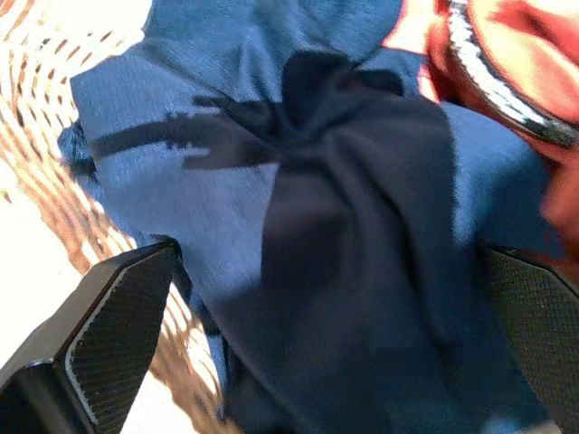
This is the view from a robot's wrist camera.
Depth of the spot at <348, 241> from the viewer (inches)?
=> I'd say 4.3 in.
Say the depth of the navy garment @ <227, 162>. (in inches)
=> Depth: 4.7 in.
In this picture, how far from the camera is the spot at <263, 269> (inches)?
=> 4.2 in, roughly.
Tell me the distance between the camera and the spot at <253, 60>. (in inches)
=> Around 5.2 in.
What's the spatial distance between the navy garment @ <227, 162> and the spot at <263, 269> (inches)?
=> They're about 1.5 in apart.
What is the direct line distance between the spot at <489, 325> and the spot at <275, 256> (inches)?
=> roughly 2.6 in
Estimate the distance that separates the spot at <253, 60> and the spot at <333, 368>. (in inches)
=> Around 4.3 in.
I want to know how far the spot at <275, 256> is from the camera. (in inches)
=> Looks like 4.3 in.
